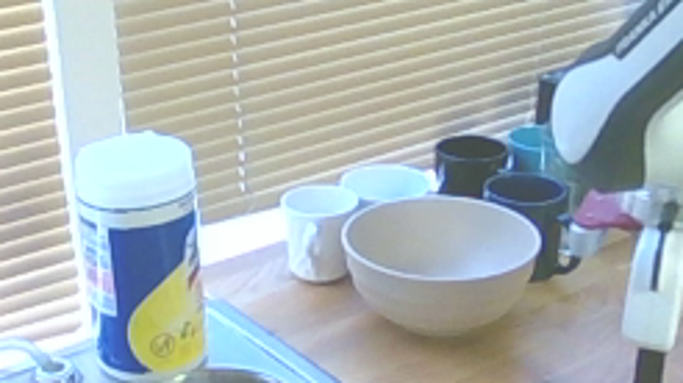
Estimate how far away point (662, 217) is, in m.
0.780
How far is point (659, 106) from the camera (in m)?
0.648
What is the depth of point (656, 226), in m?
0.765
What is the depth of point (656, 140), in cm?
67.9
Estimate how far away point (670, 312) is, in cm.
76.8
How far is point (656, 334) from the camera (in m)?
0.776
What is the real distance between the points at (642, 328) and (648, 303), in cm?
1.9
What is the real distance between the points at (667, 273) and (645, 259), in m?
0.017
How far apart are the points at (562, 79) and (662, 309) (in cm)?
18.5
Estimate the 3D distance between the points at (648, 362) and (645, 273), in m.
0.135
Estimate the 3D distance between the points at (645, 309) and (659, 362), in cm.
11.4
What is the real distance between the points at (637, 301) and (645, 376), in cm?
13.0
